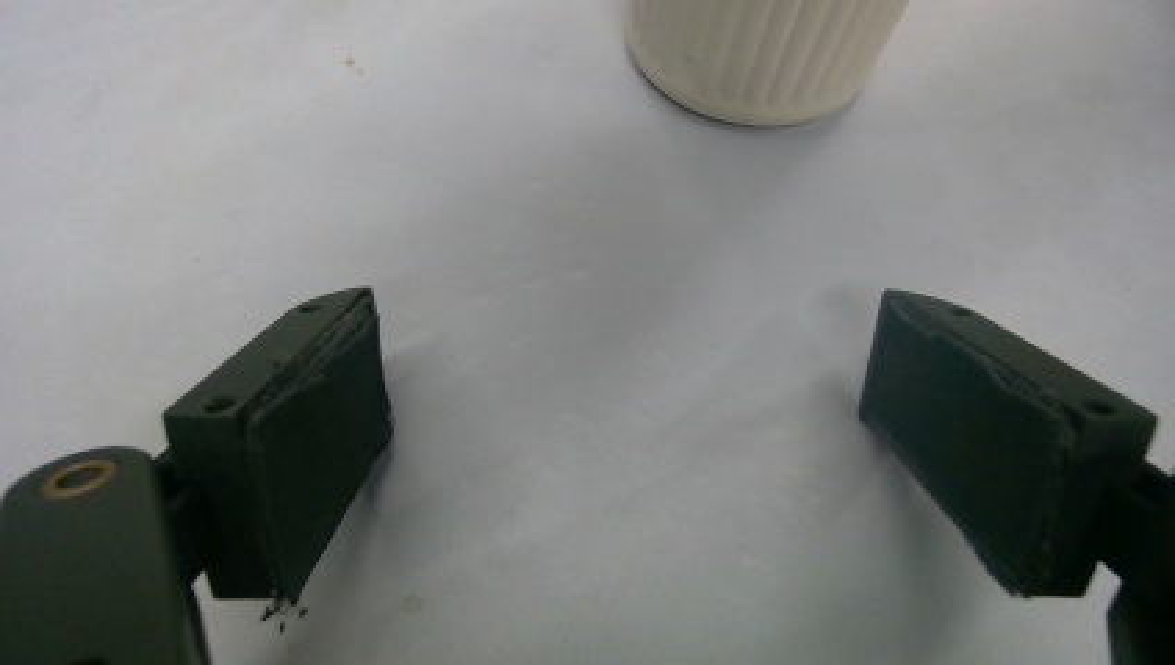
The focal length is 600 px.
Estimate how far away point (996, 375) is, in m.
0.06
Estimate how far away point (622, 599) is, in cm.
9.0
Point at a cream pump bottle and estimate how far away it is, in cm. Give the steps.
Location: (763, 56)
Edges: (635, 63), (874, 63)
Apparent span = 874 - 635 = 239 px
True span ~ 5.0 cm
Distance = focal length * true span / apparent span = 600 * 5.0 / 239 = 12.6 cm
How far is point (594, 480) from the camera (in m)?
0.10
